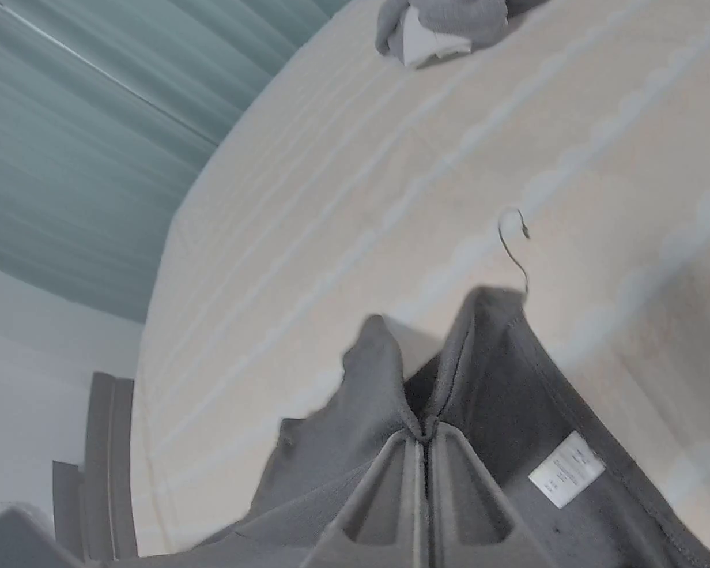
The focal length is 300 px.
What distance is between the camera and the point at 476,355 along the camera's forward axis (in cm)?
12.7

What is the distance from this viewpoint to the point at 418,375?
0.523ft

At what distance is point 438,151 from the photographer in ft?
0.70

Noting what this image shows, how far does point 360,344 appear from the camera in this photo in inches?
7.85

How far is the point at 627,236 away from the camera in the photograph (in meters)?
0.10

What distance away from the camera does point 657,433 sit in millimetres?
74

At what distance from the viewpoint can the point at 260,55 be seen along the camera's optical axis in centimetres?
112.4

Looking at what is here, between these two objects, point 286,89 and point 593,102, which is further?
point 286,89

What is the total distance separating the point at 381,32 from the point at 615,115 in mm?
344

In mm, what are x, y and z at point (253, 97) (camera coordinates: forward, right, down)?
(1262, -510, -856)

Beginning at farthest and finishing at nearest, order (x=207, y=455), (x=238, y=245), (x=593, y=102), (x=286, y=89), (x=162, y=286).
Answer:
(x=162, y=286) > (x=286, y=89) > (x=238, y=245) > (x=207, y=455) > (x=593, y=102)

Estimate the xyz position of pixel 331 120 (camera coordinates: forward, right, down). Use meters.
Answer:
(0.385, -0.039, -0.222)

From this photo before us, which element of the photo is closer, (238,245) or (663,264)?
(663,264)

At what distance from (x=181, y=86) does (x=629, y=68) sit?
1.61 meters

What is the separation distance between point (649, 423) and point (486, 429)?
7.2 centimetres

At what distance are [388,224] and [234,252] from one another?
12.48 inches

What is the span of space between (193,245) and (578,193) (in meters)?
0.79

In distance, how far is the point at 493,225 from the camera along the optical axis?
0.16 m

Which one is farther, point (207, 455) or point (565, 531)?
point (207, 455)

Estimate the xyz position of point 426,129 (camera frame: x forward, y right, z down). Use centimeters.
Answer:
(23.4, 5.8, -13.4)

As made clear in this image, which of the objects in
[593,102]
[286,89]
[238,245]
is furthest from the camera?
[286,89]

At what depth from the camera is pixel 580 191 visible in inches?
4.98
